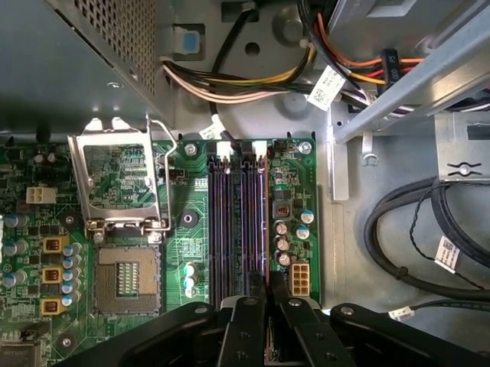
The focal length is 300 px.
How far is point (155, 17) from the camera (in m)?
0.167
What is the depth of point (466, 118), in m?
0.148
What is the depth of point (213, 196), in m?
0.184
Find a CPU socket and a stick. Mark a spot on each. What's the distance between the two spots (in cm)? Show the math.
CPU socket: pixel (125, 278), depth ≈ 18.5 cm
Stick: pixel (266, 222), depth ≈ 17.7 cm
Offset in the image plane ≈ 9.3 cm
Depth offset = 18.5 - 17.7 = 0.8 cm
Straight-line distance = √(offset in the image plane² + depth offset²) = √(9.3² + 0.8²) = 9.3 cm
